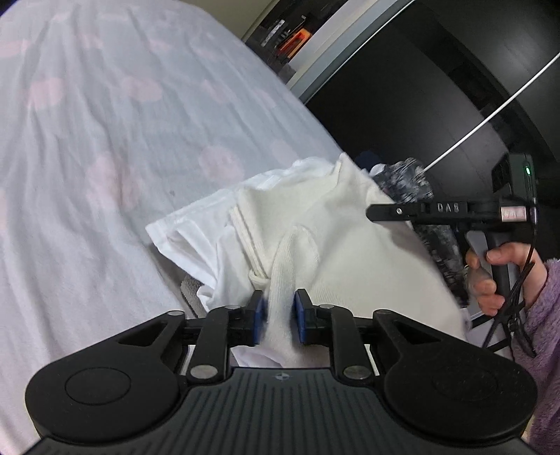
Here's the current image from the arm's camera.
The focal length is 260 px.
(1) What distance separates the cream knit sweater located at (336, 228) from the camera? Tell me briefly.
Solution: About 8.6 inches from the camera.
(2) distance from camera to the white shirt located at (188, 228)? Tell me briefly.
Solution: That's 6.8 inches.
(3) From the camera, how far is point (476, 179)? Tell me briefly.
Solution: It's 43.1 inches away.
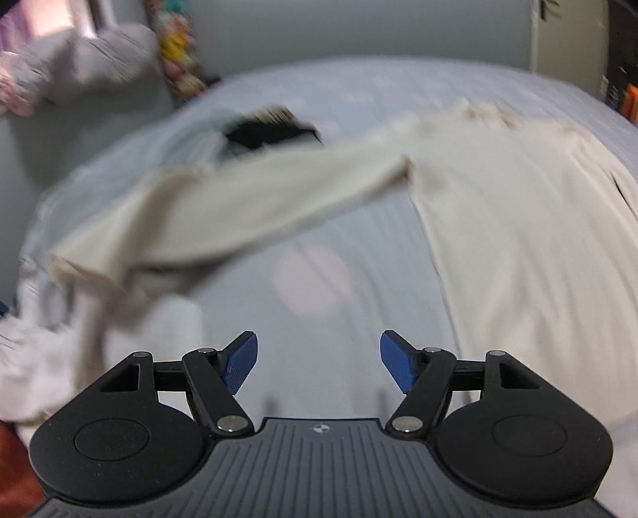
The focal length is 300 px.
(4) What distance separates point (484, 172) from the camera? Tell me briefly.
Solution: About 13.0 inches from the camera.
(5) distance from camera to point (112, 129)? Tell me briefly.
Solution: That's 48.9 inches.
(6) From the camera, how far is point (405, 363)? Tell me briefly.
Solution: It's 4.1 inches away.
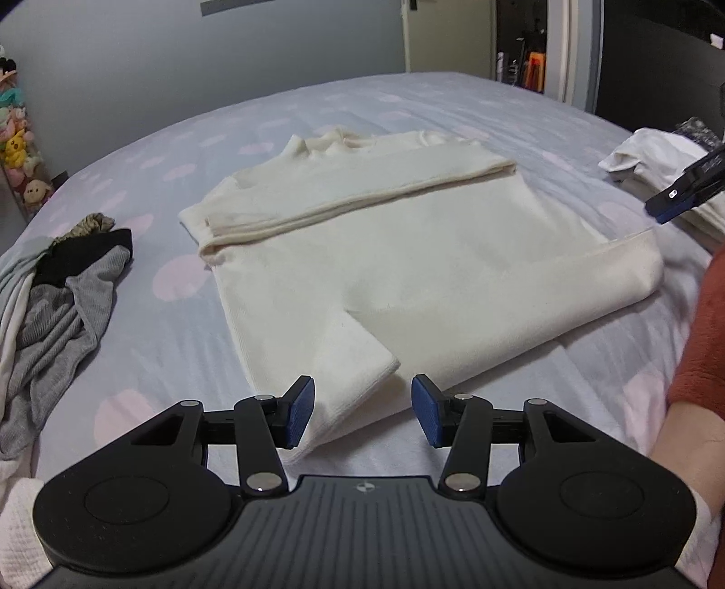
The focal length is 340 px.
(7) What distance separates point (636, 356) from the camera? Tell me briefly.
Solution: About 8.0 inches from the camera.
(8) distance from camera to the bed located at (453, 104)? Tell me briefly.
Solution: That's 27.5 inches.
(9) From the camera, how far is point (566, 188)? Tell me briefly.
Solution: It's 15.1 inches away.
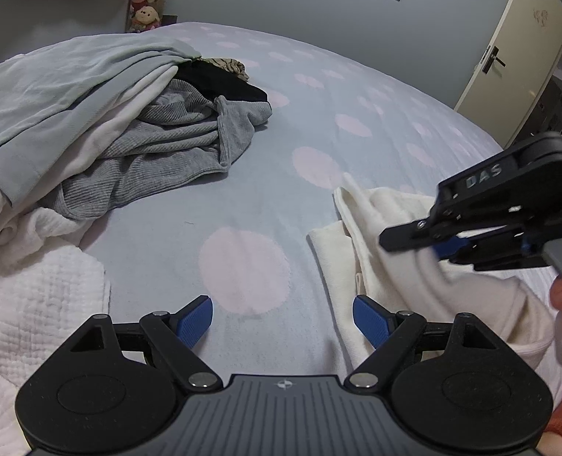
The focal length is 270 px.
(10) What distance separates the cream garment located at (399, 276) from the camera? Tell me briefly.
Solution: About 7.1 inches from the camera.
(11) distance from camera to the dotted bedspread located at (245, 261)? Tell me briefly.
Solution: That's 7.7 inches.
(12) From the camera, how far is point (176, 230)? Tell me briefly.
Solution: It's 7.8 inches away.
